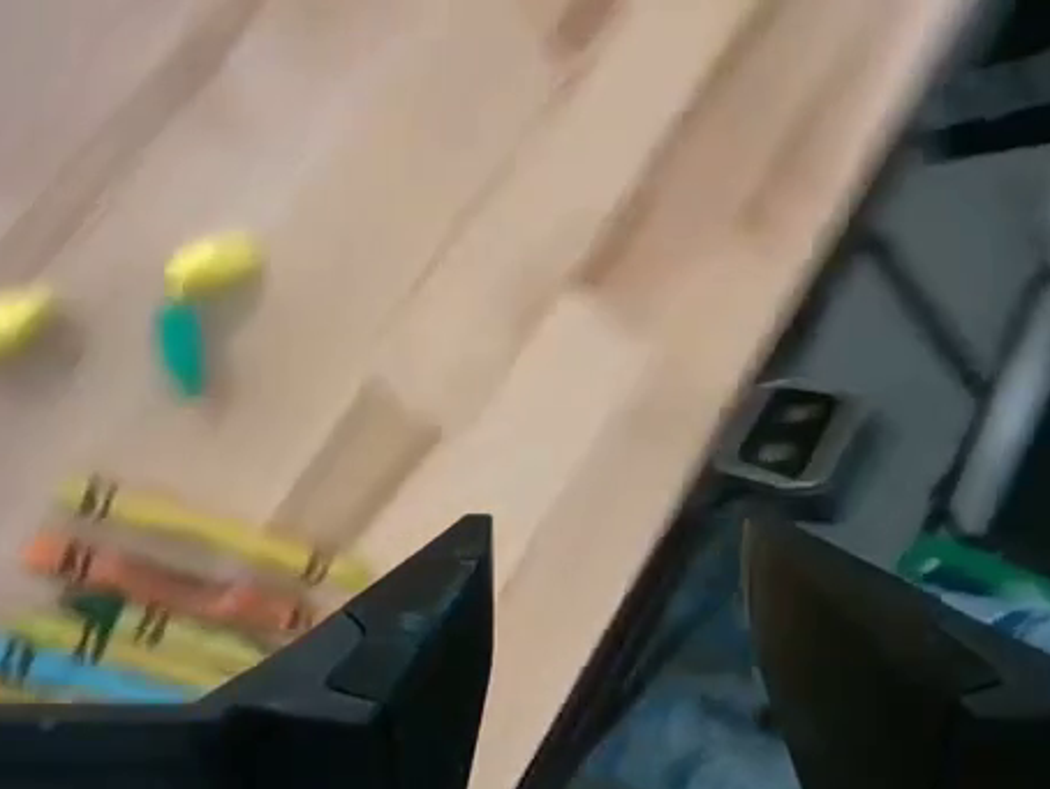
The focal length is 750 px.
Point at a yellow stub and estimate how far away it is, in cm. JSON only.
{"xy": [220, 257], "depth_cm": 20.5}
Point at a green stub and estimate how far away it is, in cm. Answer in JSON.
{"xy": [179, 322], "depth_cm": 20.1}
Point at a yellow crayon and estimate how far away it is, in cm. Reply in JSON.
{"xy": [93, 496], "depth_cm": 19.7}
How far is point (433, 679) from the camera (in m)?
0.071
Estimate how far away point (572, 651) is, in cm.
28.6
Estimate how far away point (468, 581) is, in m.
0.083
